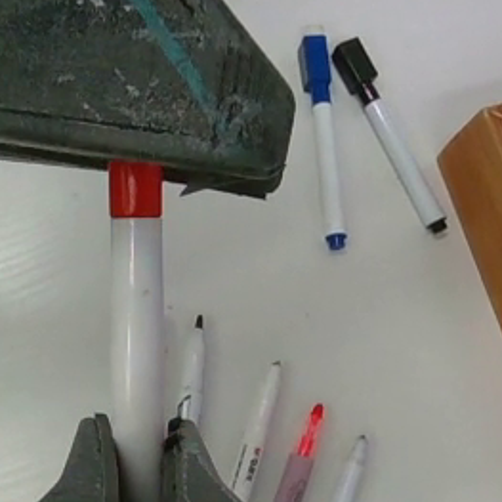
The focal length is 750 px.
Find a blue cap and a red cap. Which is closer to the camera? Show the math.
Blue cap: at (315, 54), depth ~ 35.8 cm
Red cap: at (132, 182), depth ~ 12.1 cm
Compare the depths: 12.1 < 35.8
Closer to the camera: red cap
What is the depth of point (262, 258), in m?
0.347
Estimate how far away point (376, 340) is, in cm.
34.1
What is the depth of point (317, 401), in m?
0.334
